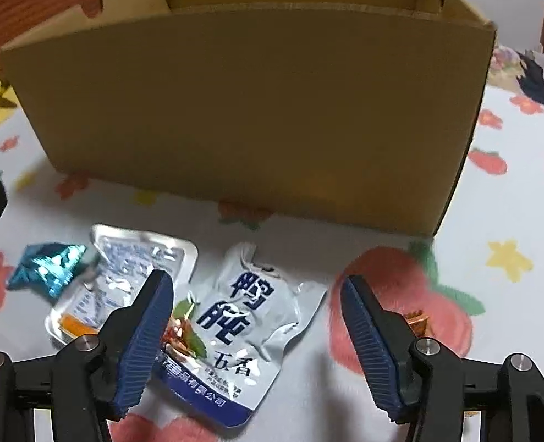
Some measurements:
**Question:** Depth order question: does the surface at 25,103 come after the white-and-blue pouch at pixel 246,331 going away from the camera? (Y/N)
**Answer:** Y

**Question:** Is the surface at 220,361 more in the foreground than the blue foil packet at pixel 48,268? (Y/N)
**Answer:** Y

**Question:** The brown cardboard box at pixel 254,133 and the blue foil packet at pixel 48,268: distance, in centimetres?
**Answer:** Approximately 14 centimetres.

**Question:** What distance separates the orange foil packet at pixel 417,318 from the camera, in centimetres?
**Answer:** Roughly 15 centimetres.

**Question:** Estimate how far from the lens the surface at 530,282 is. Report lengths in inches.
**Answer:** I'd say 6 inches.

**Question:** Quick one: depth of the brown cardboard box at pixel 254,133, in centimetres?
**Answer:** 16 centimetres from the camera.

